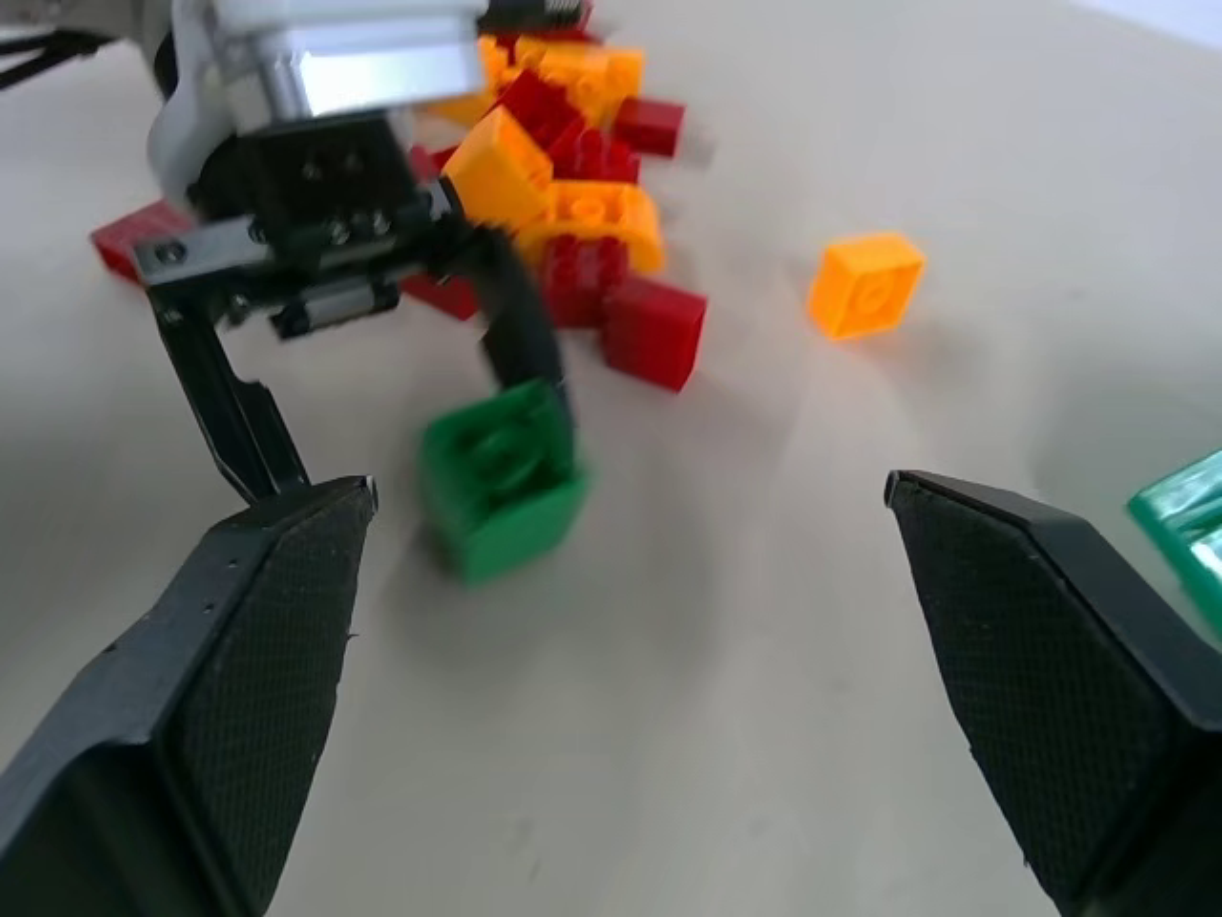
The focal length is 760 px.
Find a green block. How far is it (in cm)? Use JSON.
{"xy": [503, 476], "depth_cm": 19.2}
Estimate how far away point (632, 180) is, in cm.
33.3
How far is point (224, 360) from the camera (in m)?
0.167
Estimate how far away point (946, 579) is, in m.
0.088
